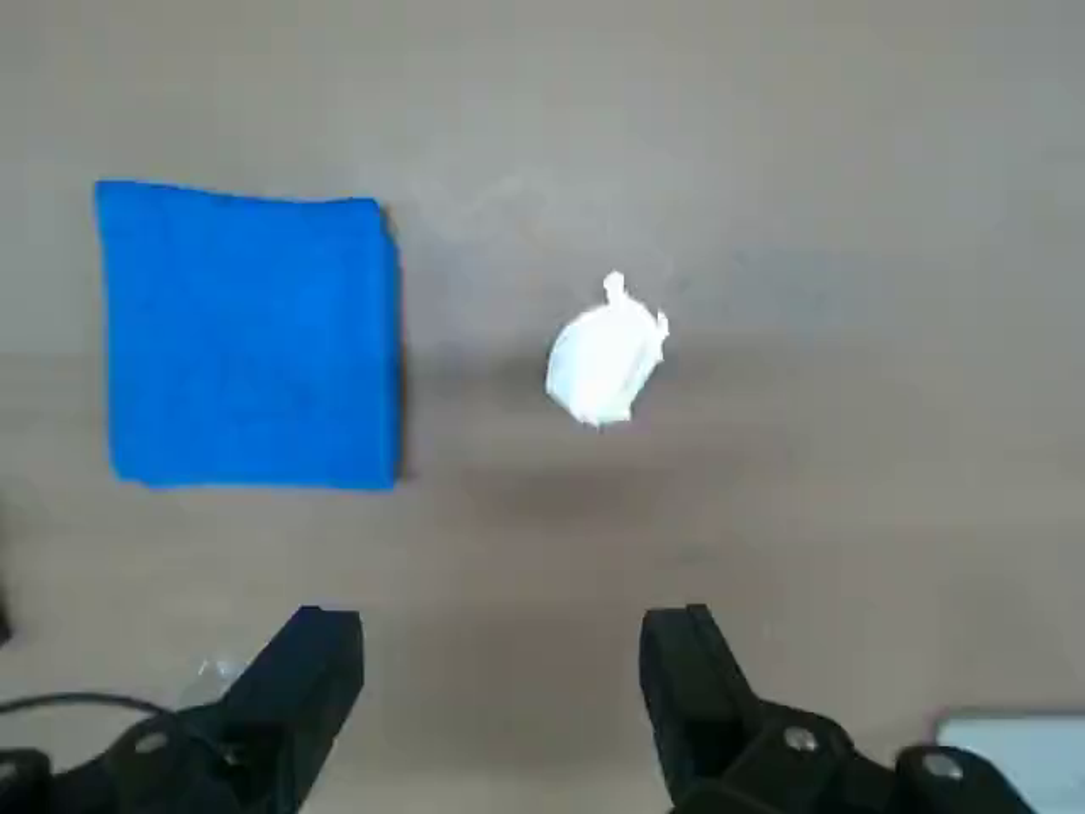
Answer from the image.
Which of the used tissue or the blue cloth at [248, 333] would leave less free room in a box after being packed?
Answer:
the blue cloth
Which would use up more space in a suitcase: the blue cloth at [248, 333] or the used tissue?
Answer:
the blue cloth
